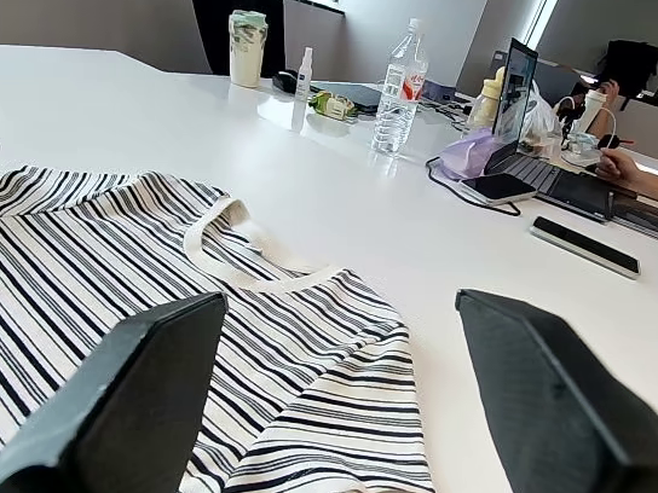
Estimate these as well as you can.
Tell me whether the spot at x=439, y=162 is closer to the camera than the phone @ x=584, y=248.
No.
Straight-line distance, the laptop @ x=512, y=87 to the cup @ x=248, y=48 in centimetres? Reply in plain English.
Around 62.1 centimetres, point to point.
Who is nearer to the camera, the spot at x=437, y=352 or the laptop @ x=512, y=87? Reply in plain English.
The spot at x=437, y=352 is the nearer one.
What's the distance between the phone @ x=584, y=248 and the spot at x=429, y=209 in centimetres? Reply in plain English.
Just about 24.0 centimetres.
Figure out whether the spot at x=148, y=425 or the cup @ x=248, y=48 is nearer the camera. Reply in plain English.
The spot at x=148, y=425 sits closer.
Which is the more distant of the spot at x=429, y=209 and the spot at x=364, y=347? Reply in plain English.
The spot at x=429, y=209 lies farther out.
depth from camera for the spot at x=640, y=278
(Unit: centimetres) Reply in plain English.
Maybe 51.8 centimetres.
For this image, is the spot at x=373, y=476 less than 30 centimetres away from the camera?
Yes.
